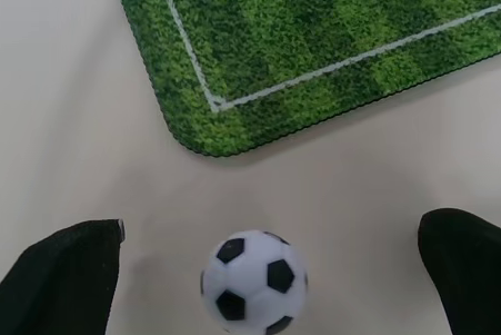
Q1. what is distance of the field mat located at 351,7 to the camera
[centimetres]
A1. about 12.2 centimetres

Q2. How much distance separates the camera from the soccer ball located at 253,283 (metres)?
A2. about 0.088 metres

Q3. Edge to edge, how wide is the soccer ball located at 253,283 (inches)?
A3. about 0.9 inches

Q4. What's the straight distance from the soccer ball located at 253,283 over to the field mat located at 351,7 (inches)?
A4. about 3.3 inches

